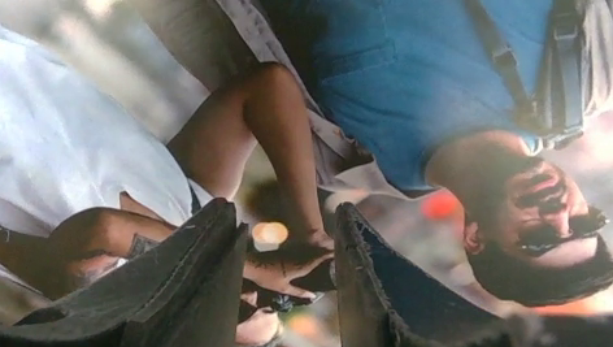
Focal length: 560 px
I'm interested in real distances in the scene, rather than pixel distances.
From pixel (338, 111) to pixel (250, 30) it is three centimetres.
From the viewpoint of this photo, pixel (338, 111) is sixteen centimetres away.
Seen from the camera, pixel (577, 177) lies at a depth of eighteen centimetres.
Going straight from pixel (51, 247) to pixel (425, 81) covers twelve centimetres.
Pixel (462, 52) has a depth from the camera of fifteen centimetres.
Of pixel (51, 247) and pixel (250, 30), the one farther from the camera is pixel (51, 247).
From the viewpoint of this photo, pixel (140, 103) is fifteen centimetres away.
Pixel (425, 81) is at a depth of sixteen centimetres.
